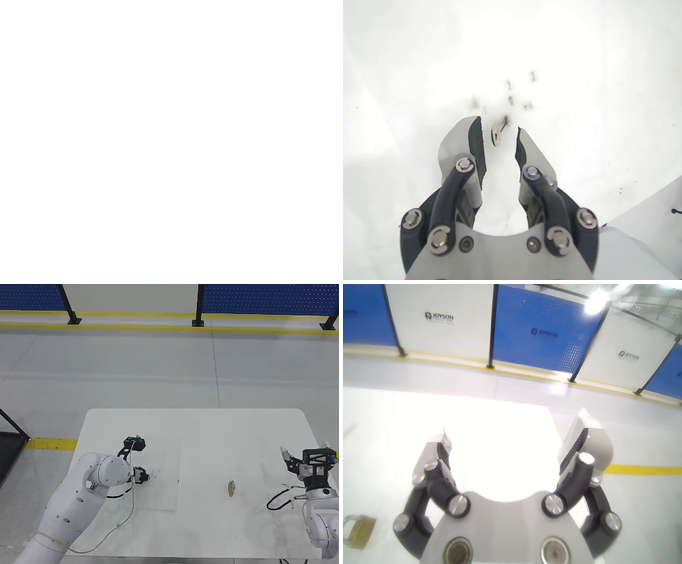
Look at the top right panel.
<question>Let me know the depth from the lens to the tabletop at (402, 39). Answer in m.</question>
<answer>0.099 metres</answer>
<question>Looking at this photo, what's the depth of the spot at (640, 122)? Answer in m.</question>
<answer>0.212 metres</answer>
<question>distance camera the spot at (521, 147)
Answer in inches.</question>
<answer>4.5 inches</answer>
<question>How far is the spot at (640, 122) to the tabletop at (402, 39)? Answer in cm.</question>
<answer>27.4 centimetres</answer>
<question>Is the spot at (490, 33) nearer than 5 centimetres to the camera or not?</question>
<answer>No</answer>
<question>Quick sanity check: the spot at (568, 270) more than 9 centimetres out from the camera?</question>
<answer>No</answer>
